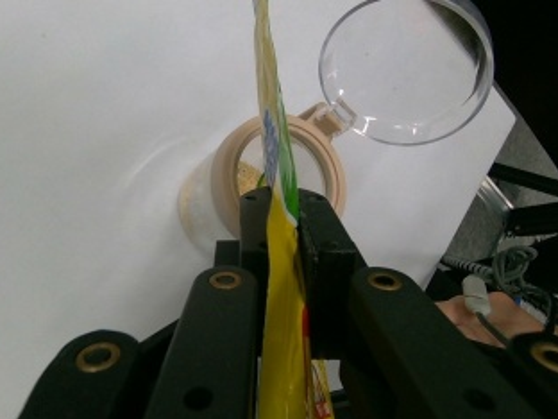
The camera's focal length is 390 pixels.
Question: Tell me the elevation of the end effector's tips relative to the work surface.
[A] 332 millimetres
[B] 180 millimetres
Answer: B

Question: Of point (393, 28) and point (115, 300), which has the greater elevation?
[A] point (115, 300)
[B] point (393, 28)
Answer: B

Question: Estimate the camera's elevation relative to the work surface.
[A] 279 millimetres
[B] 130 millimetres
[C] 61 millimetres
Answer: A

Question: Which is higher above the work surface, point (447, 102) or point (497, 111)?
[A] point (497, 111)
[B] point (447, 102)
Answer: B

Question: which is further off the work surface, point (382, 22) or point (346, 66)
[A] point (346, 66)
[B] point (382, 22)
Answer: B

